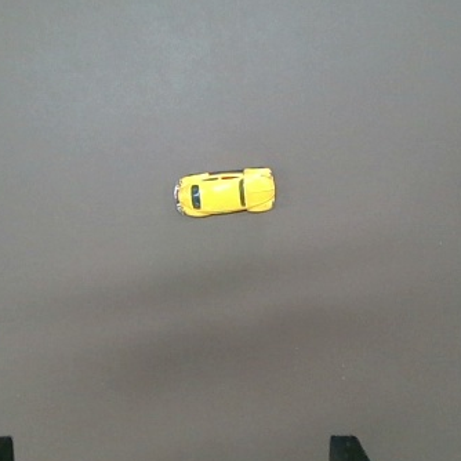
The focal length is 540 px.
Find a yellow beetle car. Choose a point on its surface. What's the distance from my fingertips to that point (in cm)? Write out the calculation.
Where the fingertips would meet: at (173, 445), depth ≈ 16.4 cm
Yellow beetle car: at (220, 192), depth ≈ 57.1 cm
Forward = object depth - fingertip depth = 57.1 - 16.4 = 40.7 cm
Right of the fingertips ≈ 2.4 cm
Down from the fingertips ≈ -11.6 cm
Total distance = √(forward² + right² + down²) = √(40.7² + 2.4² + (-11.6)²) = 42.4 cm
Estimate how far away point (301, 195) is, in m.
0.61
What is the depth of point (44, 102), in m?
0.58
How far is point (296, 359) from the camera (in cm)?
64.2
